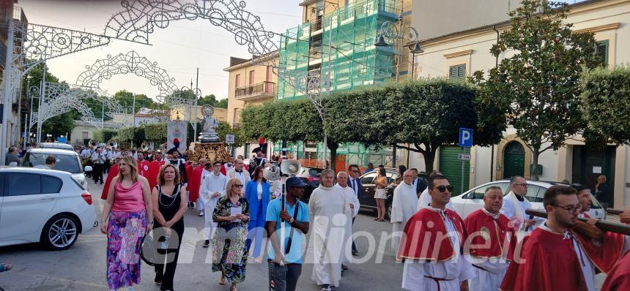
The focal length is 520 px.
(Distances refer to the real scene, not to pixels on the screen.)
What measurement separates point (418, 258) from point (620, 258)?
5.75 ft

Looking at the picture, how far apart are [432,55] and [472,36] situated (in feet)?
9.02

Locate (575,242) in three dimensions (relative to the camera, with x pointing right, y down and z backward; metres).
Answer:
(1.81, 0.68, -3.59)

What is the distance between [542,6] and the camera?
16078 millimetres

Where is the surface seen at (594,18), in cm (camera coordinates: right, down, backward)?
(1074, -488, -1981)

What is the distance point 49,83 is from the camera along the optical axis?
50.2 meters

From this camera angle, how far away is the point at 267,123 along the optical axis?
1152 inches

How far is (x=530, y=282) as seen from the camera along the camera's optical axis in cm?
355

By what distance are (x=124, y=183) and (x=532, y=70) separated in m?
13.2

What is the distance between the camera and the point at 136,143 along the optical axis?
63062 mm

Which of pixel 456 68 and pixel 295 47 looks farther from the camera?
pixel 295 47

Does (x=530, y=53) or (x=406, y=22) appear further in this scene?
(x=406, y=22)

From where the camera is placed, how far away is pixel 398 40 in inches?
1178

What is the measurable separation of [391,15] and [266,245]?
23263 millimetres

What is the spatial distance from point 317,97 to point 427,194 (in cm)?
1700

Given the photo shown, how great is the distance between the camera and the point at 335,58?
32625 mm

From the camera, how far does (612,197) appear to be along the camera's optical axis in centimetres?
1870

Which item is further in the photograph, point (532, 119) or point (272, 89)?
point (272, 89)

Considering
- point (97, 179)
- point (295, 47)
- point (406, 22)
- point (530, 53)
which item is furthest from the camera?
point (295, 47)

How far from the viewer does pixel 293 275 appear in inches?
215

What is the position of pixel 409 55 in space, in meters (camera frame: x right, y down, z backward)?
(5.35, -5.10, -29.31)

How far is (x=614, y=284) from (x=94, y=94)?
1836 inches

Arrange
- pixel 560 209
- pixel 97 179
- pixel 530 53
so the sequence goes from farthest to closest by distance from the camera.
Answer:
pixel 97 179 > pixel 530 53 > pixel 560 209
